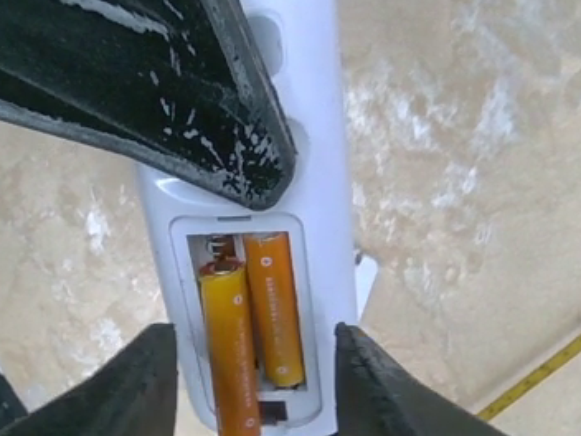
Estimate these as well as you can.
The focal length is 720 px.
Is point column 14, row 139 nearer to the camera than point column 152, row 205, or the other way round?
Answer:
point column 152, row 205
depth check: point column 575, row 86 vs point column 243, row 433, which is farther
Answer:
point column 575, row 86
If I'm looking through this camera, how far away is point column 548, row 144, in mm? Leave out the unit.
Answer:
295
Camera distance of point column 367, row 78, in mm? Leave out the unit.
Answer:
288
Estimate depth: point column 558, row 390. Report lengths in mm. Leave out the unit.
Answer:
321
